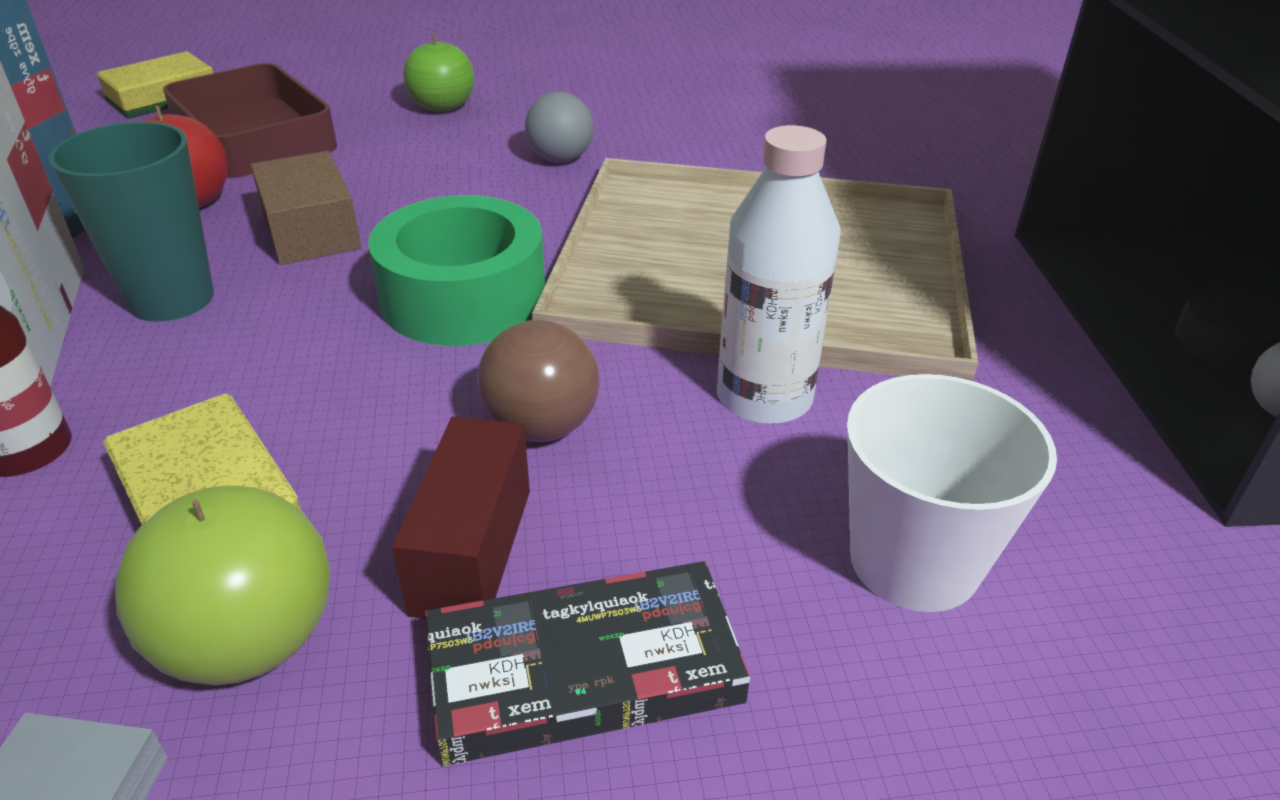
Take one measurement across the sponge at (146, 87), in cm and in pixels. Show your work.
Actual span ~ 9.5 cm
Edge pixels: (105, 97), (212, 72)
Span in pixels = sqrt((212 - 105)**2 + (97 - 72)**2) = 110 px
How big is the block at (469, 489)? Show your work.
Actual span ~ 9.6 cm
Edge pixels: (431, 609), (492, 421)
Span in pixels = sqrt((492 - 431)**2 + (609 - 421)**2) = 198 px
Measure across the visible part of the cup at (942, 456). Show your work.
Actual span ~ 10.8 cm
Edge pixels: (859, 578), (989, 387)
Span in pixels = sqrt((989 - 859)**2 + (578 - 387)**2) = 231 px
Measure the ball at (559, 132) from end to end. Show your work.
Actual span ~ 5.5 cm
Edge pixels: (559, 92), (559, 162)
Span in pixels = 162 - 92 = 70 px
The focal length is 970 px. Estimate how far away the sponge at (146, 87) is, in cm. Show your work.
Depth = focal length * actual span / span in pixels = 970 * 9.5 / 110 = 83.8 cm
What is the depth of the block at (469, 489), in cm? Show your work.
Depth = focal length * actual span / span in pixels = 970 * 9.6 / 198 = 47.0 cm
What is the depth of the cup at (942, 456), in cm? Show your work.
Depth = focal length * actual span / span in pixels = 970 * 10.8 / 231 = 45.4 cm
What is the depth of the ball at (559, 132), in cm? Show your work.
Depth = focal length * actual span / span in pixels = 970 * 5.5 / 70 = 76.2 cm
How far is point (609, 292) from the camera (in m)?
0.656
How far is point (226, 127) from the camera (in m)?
0.856
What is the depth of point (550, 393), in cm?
50.0
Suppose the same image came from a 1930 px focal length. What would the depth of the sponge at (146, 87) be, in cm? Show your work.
Depth = focal length * actual span / span in pixels = 1930 * 9.5 / 110 = 166.7 cm
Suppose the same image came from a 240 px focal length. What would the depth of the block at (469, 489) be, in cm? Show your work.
Depth = focal length * actual span / span in pixels = 240 * 9.6 / 198 = 11.6 cm
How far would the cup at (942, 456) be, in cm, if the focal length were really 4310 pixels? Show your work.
Depth = focal length * actual span / span in pixels = 4310 * 10.8 / 231 = 201.5 cm
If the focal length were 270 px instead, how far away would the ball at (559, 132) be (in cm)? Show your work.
Depth = focal length * actual span / span in pixels = 270 * 5.5 / 70 = 21.2 cm
